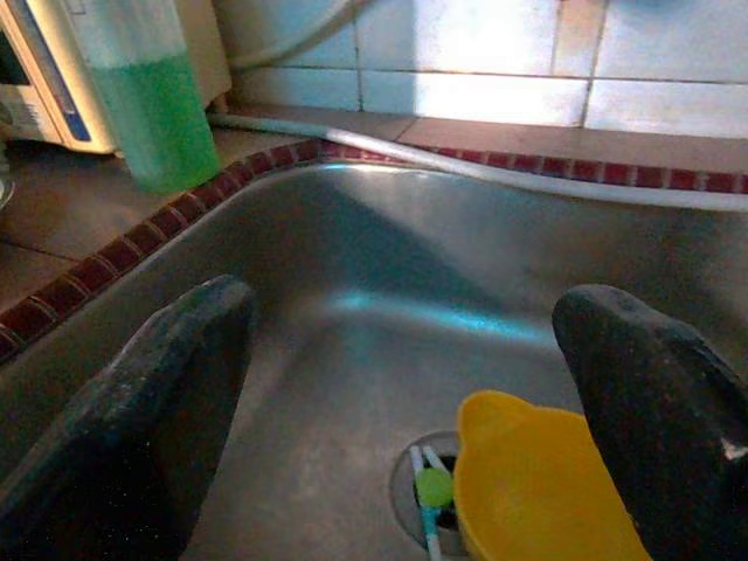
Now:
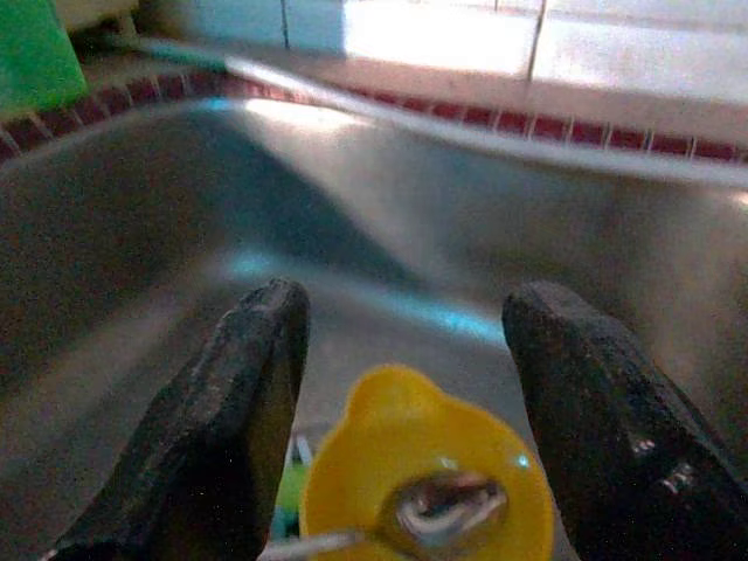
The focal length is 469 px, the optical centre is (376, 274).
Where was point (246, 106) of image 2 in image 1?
[346, 171]
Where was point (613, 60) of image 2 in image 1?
[654, 111]
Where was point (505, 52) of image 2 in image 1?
[561, 108]
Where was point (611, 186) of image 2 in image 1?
[674, 217]
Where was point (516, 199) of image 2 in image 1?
[591, 232]
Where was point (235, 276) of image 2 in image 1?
[335, 312]
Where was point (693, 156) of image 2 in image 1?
[739, 189]
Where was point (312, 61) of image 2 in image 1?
[393, 125]
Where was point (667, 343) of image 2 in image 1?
[731, 342]
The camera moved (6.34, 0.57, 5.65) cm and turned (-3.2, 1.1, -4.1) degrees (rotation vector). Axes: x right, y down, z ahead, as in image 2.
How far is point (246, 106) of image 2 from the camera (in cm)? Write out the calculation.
In image 1: (346, 171)
Lens distortion: small
With the camera's turn undone = (346, 171) rotated by (3.2, -1.1, 4.1) degrees = (345, 141)
Shift in x = 345 - 246 = 99 px
Pixels from centre = 345 - 376 = -31 px
Depth = (focal length × move right - pixels from centre × move ahead) / shift = (469 × 6.34 - (-31) × 5.65) / 99 = (2973.46 - (-175.15)) / 99 = 3148.61 / 99 = 31.8 cm
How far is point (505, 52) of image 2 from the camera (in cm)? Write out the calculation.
In image 1: (561, 108)
Lens distortion: small
With the camera's turn undone = (561, 108) rotated by (3.2, -1.1, 4.1) degrees = (567, 93)
Shift in x = 567 - 505 = 62 px
Pixels from centre = 567 - 376 = 191 px
Depth = (focal length × move right - pixels from centre × move ahead) / shift = (469 × 6.34 - 191 × 5.65) / 62 = (2973.46 - 1079.15) / 62 = 1894.31 / 62 = 30.6 cm
